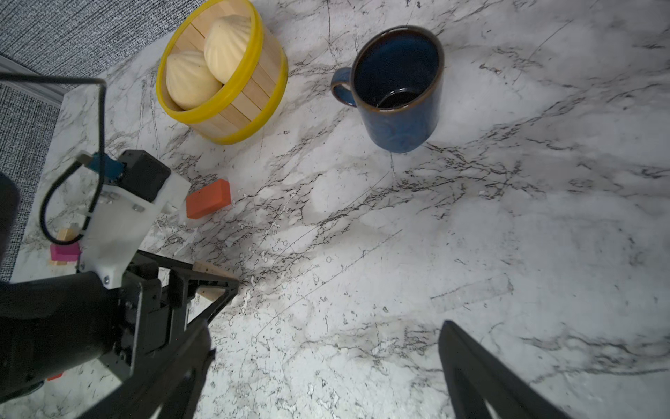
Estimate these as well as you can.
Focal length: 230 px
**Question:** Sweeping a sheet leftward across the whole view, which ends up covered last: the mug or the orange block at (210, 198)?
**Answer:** The orange block

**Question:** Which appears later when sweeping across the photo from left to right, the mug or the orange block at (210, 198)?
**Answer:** The mug

